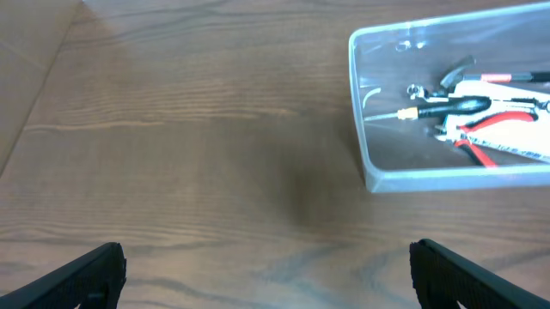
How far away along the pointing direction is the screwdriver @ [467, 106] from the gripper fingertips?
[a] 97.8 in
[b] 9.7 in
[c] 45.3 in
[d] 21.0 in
b

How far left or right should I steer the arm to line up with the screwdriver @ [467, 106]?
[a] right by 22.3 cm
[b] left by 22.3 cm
a

